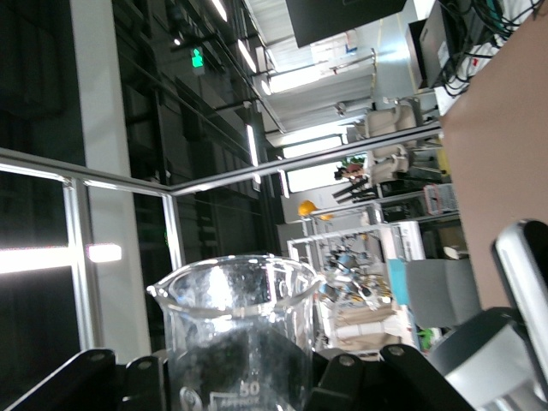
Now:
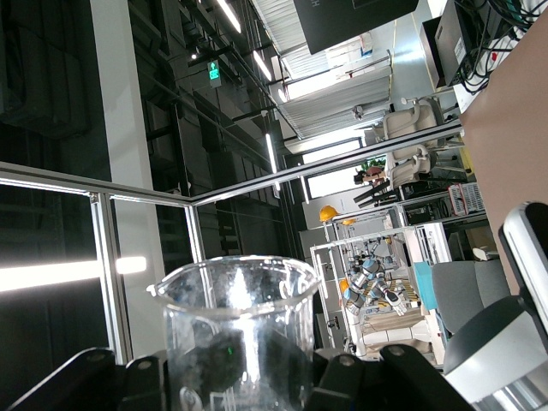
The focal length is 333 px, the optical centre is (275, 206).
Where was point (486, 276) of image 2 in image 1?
[456, 274]
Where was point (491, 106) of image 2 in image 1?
[470, 110]
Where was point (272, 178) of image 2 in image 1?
[253, 171]
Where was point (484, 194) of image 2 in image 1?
[459, 196]
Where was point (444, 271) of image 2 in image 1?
[417, 269]
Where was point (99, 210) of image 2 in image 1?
[73, 196]
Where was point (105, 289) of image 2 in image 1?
[78, 279]
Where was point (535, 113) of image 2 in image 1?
[511, 120]
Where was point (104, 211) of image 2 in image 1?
[78, 198]
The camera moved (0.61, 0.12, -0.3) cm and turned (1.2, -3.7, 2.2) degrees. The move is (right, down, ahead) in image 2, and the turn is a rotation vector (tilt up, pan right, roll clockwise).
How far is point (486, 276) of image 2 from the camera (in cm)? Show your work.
Match in image 1: (456, 274)
Lens distortion: small
Corrected for the turn = (456, 274) rotated by (-1.2, 3.7, -2.2) degrees = (489, 276)
Shift in x = 489 - 486 = 3 px, too small to triangulate
Estimated depth ~ 182.4 cm
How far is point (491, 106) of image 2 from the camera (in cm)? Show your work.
Match in image 1: (470, 110)
Lens distortion: small
Corrected for the turn = (470, 110) rotated by (-1.2, 3.7, -2.2) degrees = (495, 106)
Shift in x = 495 - 491 = 4 px, too small to triangulate
Estimated depth ~ 92.2 cm
